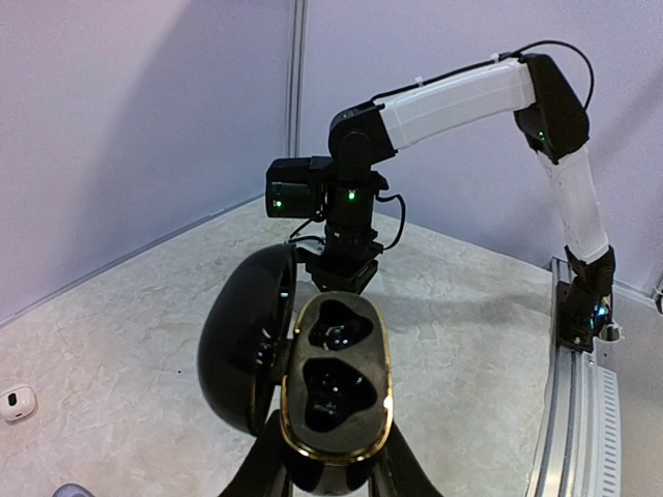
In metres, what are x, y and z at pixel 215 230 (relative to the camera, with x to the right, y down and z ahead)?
(-0.235, -0.027, 0.711)

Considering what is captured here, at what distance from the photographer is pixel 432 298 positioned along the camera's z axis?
55.5cm

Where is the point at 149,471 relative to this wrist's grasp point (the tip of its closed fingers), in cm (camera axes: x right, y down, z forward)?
(-17.7, 17.3, 17.5)

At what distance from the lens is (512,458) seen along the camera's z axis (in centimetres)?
30.2

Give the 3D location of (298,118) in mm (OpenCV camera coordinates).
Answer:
(-83, -347, 937)

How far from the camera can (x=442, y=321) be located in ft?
1.67

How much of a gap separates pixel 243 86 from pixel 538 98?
2.097ft

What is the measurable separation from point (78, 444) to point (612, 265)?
29.40 inches

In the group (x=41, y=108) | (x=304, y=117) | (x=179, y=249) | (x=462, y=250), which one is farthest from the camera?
(x=304, y=117)

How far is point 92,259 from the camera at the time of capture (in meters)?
0.55

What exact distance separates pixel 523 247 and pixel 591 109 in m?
0.35

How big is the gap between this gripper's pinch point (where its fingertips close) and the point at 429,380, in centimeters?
36.0

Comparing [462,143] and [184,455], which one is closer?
[184,455]

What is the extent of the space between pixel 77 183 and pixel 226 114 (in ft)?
1.21

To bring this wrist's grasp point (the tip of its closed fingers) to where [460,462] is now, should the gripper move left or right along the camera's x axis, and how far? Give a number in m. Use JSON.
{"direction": "right", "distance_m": 0.138}

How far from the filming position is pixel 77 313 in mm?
445

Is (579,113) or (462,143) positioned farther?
(462,143)

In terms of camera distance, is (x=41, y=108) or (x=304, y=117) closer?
(x=41, y=108)

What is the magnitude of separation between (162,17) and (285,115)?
0.45 m

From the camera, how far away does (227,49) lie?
663mm

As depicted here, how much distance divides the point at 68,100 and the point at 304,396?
600 millimetres

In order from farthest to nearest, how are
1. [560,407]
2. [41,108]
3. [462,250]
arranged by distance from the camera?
[462,250] > [41,108] > [560,407]

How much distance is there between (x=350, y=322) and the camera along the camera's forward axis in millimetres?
91

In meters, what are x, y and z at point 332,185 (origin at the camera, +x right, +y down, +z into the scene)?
(0.004, -0.065, 0.397)

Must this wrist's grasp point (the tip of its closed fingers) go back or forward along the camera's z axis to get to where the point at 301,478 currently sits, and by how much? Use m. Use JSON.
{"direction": "back", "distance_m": 0.032}

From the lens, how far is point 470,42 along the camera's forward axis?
62.7cm

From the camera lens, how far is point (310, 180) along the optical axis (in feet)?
1.28
